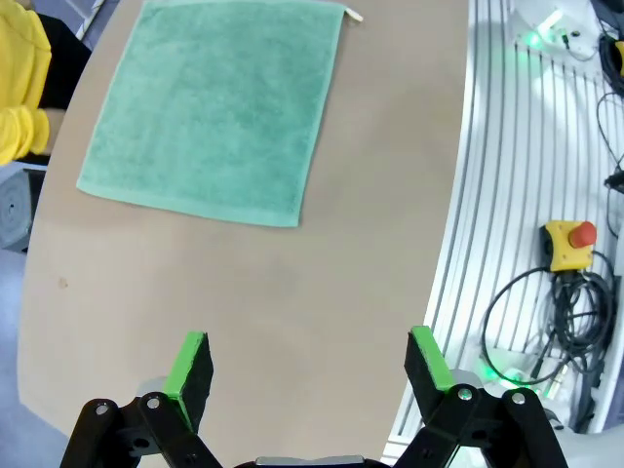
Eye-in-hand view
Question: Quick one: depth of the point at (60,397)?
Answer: about 41.8 centimeters

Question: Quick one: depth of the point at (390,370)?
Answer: about 39.0 centimeters

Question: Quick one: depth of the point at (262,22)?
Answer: about 43.8 centimeters

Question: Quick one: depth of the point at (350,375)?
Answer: about 39.3 centimeters

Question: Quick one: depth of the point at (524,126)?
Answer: about 53.4 centimeters

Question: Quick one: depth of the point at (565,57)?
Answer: about 52.8 centimeters

